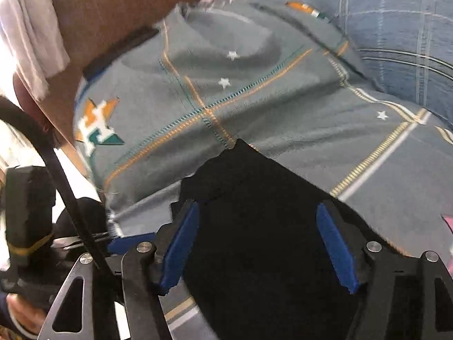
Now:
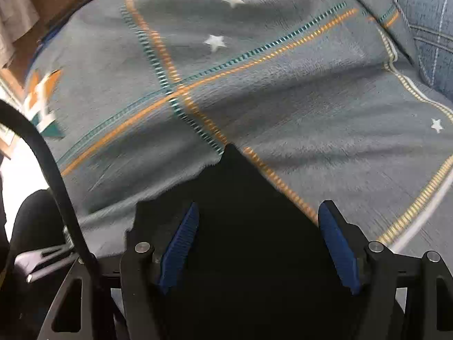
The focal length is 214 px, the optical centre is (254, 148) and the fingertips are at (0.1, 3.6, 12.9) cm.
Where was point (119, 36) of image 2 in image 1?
[160, 77]
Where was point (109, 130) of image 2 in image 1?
[160, 137]
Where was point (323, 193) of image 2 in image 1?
[298, 163]
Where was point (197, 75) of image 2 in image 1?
[216, 102]
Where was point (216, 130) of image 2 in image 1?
[229, 137]
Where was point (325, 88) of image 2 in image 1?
[297, 104]
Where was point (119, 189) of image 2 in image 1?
[165, 178]
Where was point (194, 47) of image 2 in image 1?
[212, 86]
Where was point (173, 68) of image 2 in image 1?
[200, 98]
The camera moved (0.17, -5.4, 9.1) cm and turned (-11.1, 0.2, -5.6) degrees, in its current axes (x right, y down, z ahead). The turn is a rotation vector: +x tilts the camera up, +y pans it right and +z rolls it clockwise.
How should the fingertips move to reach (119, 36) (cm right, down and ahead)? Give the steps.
In image 1: (160, 77)
Lens distortion: too large to triangulate
Depth ≈ 12.9 cm
Right of the camera ≈ -10.9 cm
Down from the camera ≈ -9.1 cm
Offset = (right, down, depth) - fingertips = (-10.9, -9.1, 12.9) - (0.1, 3.6, 12.9) = (-11.0, -12.7, 0.0) cm
Between the fingers? no
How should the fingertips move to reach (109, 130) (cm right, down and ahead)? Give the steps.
In image 1: (160, 137)
Lens distortion: too large to triangulate
Depth ≈ 13.0 cm
Right of the camera ≈ -10.6 cm
Down from the camera ≈ -1.4 cm
Offset = (right, down, depth) - fingertips = (-10.6, -1.4, 13.0) - (0.1, 3.6, 12.9) = (-10.7, -5.0, 0.1) cm
Between the fingers? no
